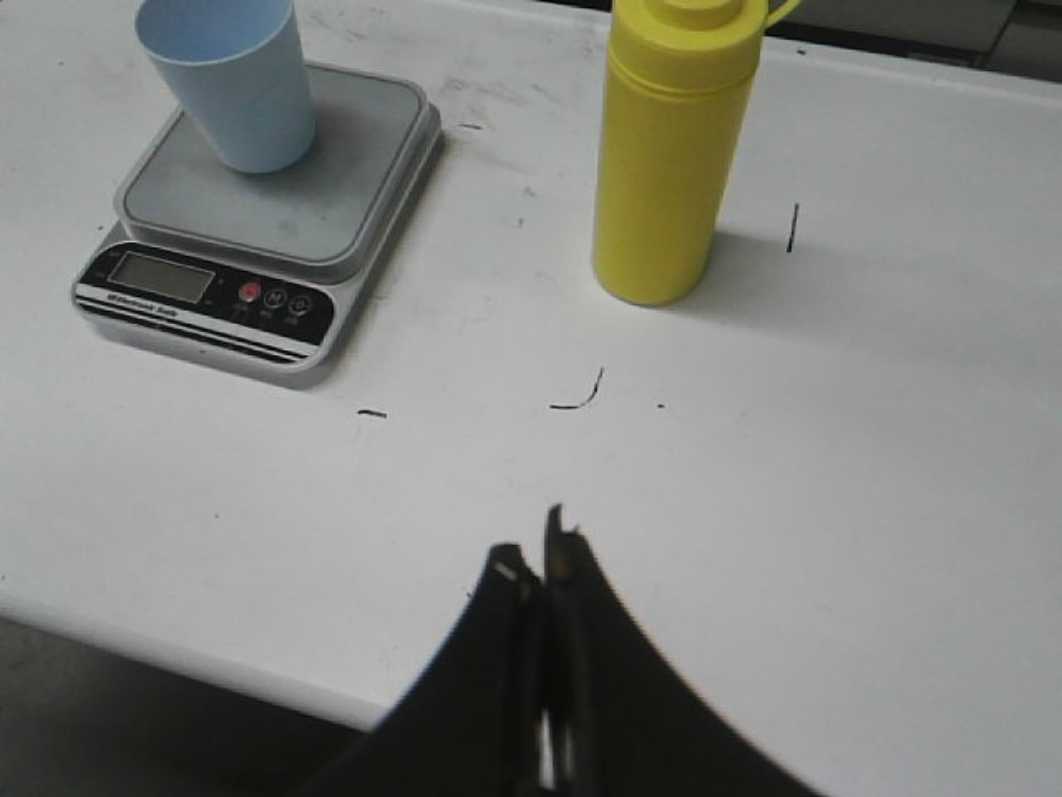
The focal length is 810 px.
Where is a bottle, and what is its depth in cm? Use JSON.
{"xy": [684, 57], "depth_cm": 31.2}
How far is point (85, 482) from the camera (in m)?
0.401
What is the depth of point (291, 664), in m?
0.355
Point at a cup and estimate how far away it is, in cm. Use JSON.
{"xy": [229, 62], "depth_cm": 37.6}
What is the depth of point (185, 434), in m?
0.414
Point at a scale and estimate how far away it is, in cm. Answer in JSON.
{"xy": [226, 269], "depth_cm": 43.9}
